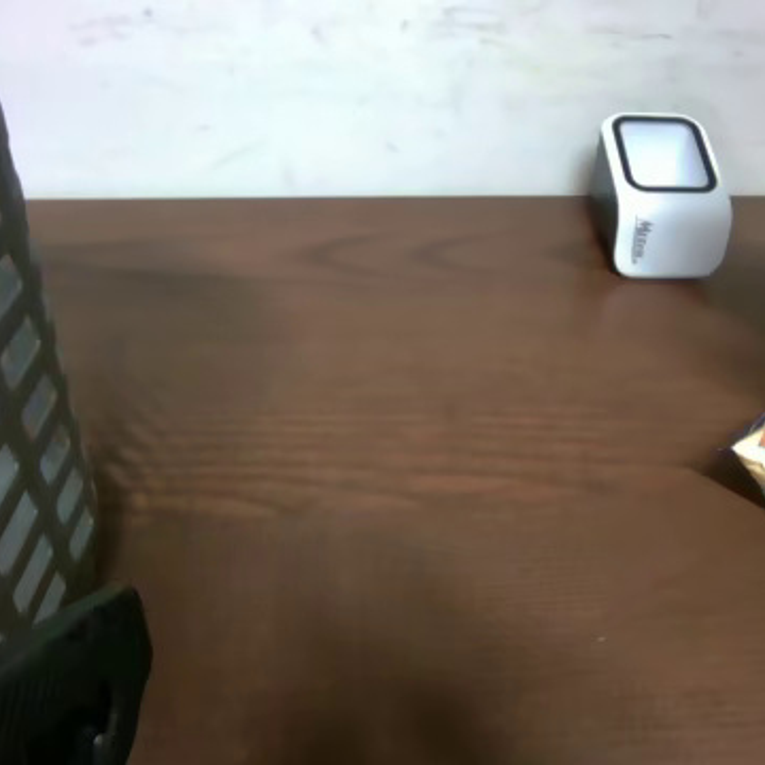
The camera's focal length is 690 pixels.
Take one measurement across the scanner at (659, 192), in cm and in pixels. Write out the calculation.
Actual span ≈ 13.1 cm
Endpoints: (659, 113), (659, 277)
Span in the image = 277 - 113 = 164 px
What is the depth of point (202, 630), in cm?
29.4
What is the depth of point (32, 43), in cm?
48.4
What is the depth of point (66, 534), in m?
0.27
